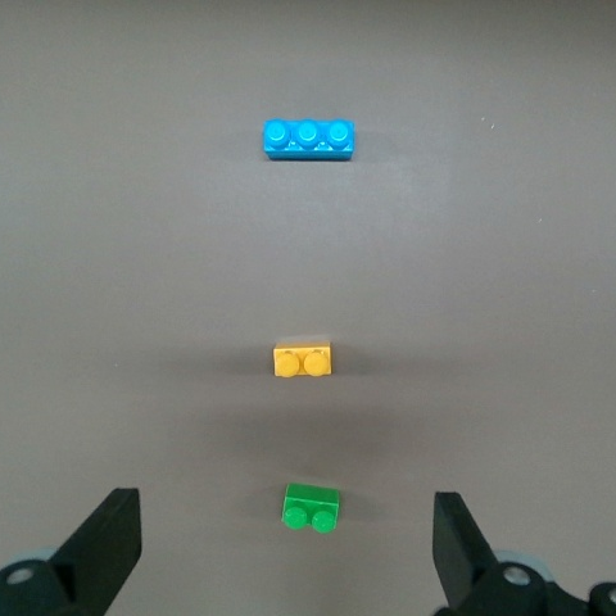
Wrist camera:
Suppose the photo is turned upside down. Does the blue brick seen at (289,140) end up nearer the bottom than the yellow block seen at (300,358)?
yes
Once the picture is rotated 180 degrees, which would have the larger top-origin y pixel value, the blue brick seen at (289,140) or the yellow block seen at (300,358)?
the blue brick
